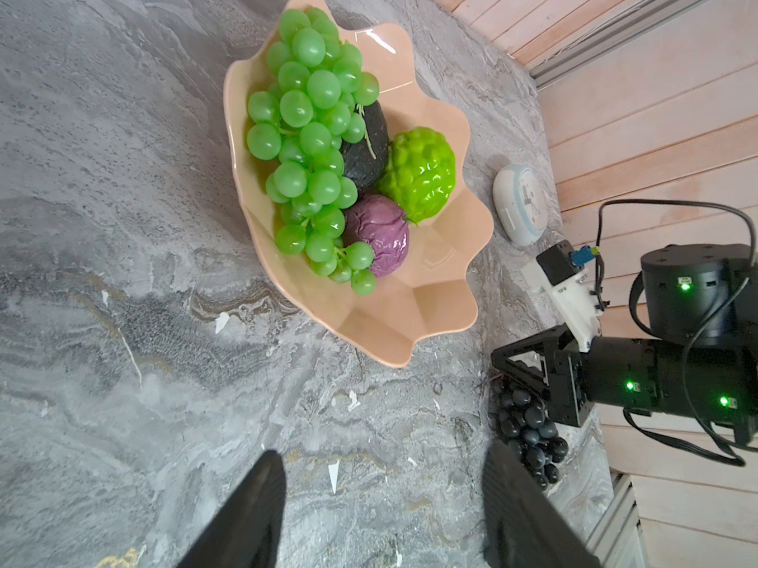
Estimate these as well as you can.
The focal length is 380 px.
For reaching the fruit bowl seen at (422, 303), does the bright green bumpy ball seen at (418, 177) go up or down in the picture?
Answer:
down
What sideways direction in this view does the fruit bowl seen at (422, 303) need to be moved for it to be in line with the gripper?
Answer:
left
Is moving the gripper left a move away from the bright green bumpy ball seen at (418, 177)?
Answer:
yes
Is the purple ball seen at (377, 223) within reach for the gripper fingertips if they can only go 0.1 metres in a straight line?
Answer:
no
